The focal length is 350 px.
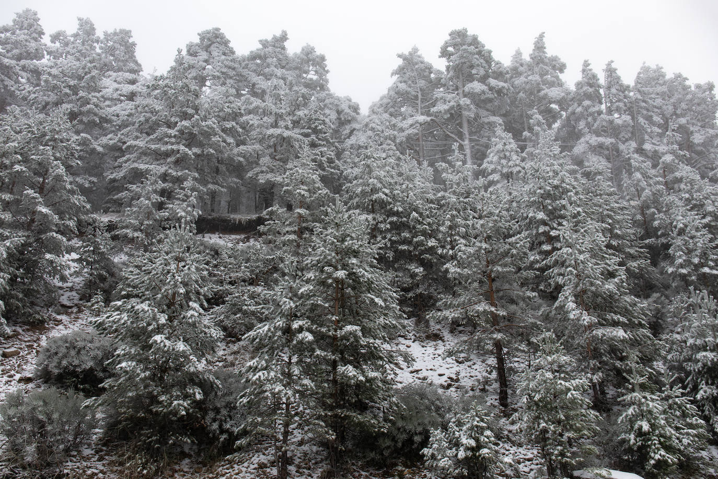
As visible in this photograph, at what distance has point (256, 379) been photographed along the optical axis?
9.23 meters

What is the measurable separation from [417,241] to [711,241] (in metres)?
16.4

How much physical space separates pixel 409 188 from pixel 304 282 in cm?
1177

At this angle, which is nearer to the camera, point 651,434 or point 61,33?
point 651,434

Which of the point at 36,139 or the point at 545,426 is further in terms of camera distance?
the point at 36,139

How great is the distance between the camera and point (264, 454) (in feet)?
36.6

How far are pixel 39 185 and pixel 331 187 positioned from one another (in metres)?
19.1

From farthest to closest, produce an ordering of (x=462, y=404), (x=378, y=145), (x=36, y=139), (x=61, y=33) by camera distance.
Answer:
1. (x=61, y=33)
2. (x=378, y=145)
3. (x=36, y=139)
4. (x=462, y=404)

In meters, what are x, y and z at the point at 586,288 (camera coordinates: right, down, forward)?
(8.13, 1.74, 12.52)

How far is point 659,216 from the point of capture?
21328 mm

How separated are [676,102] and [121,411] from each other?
170 ft

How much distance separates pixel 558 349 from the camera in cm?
1020

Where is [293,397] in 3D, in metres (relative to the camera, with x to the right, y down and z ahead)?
(-1.71, 4.16, 9.23)

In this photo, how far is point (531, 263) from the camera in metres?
18.2

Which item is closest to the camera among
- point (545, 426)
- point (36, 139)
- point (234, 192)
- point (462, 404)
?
point (545, 426)

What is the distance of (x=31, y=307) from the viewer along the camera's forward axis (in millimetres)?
16250

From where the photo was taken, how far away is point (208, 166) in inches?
1025

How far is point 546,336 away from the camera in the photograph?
34.5ft

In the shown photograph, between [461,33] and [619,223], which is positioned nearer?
[619,223]

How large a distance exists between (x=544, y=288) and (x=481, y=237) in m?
5.30

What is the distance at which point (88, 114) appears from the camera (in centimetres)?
2662

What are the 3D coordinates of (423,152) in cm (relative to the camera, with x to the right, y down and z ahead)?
(648, -874, 3522)

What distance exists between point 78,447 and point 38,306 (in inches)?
393
